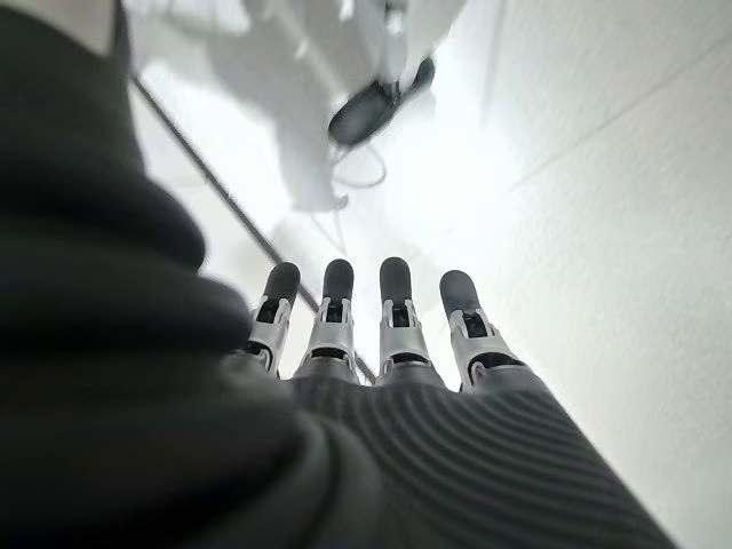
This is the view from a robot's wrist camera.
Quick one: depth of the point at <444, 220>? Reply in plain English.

543 mm or so.

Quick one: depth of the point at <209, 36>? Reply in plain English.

531 mm or so.

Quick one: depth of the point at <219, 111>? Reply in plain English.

558 mm or so.

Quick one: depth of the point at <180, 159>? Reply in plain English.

458 mm or so.

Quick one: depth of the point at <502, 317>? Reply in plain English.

565 mm or so.

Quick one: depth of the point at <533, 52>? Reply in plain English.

460 mm or so.

